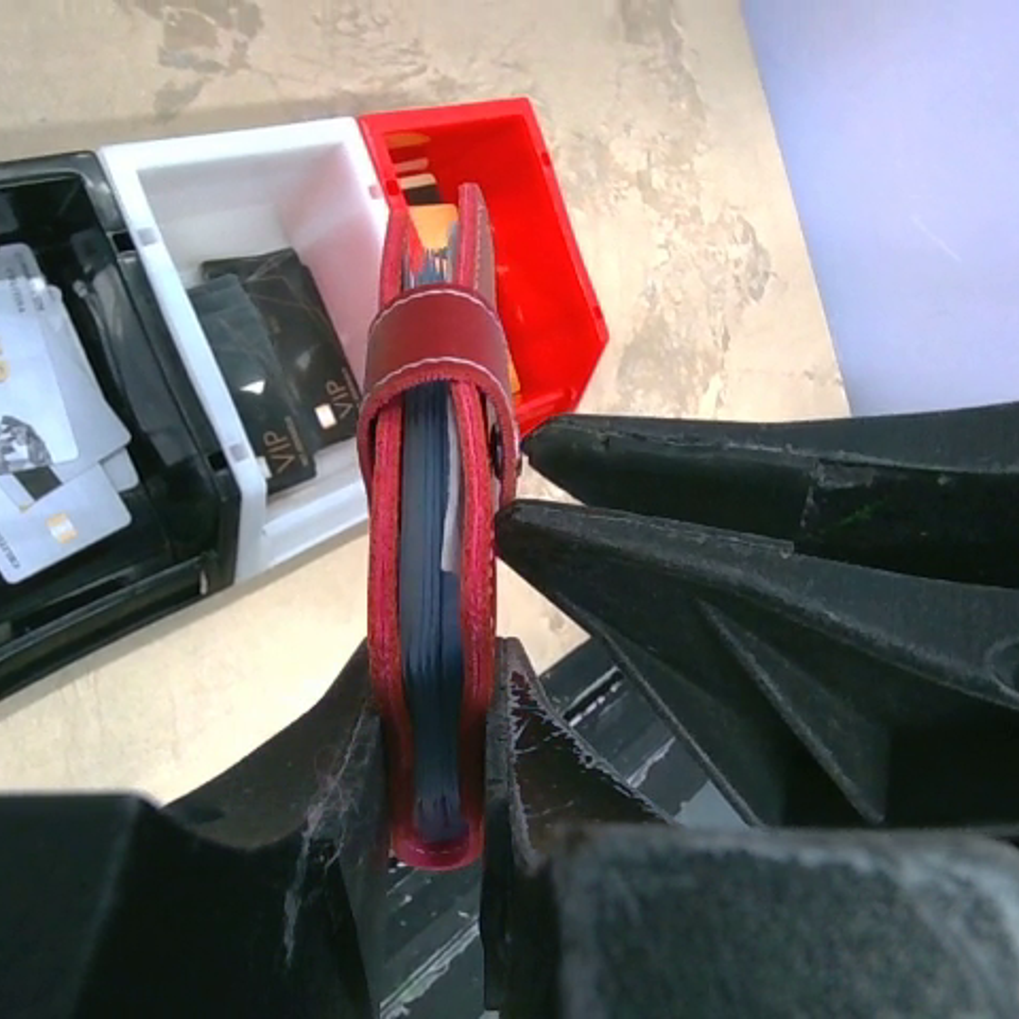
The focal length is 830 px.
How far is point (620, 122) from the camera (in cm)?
62.0
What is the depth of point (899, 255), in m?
0.766
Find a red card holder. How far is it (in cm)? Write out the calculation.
Pixel: (436, 334)
Opposite edges: (438, 283), (438, 869)
Size in pixels = 869 − 283 = 586 px
Physical size ≈ 8.7 cm
Depth = focal length × physical size / size in pixels = 830 × 8.7 / 586 = 12.3 cm
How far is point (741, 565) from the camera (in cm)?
12.1
